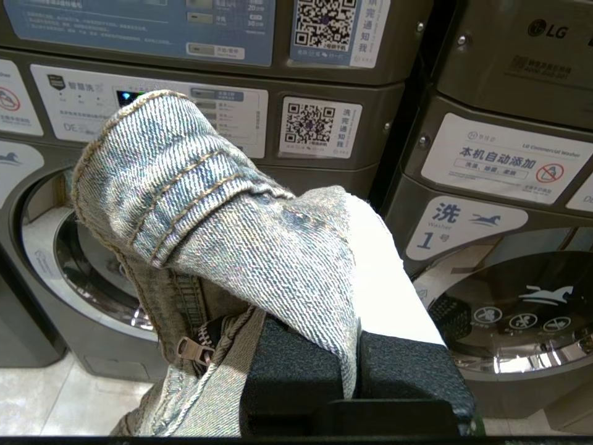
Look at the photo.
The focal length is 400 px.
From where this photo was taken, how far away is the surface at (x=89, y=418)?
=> 1094 mm.
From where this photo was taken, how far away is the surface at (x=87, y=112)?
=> 512 mm.
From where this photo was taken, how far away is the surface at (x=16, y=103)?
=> 510 mm.
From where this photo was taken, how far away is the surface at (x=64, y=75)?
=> 476 mm.
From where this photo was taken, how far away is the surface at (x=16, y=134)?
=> 545 mm.
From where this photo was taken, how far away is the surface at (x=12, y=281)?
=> 893 mm.
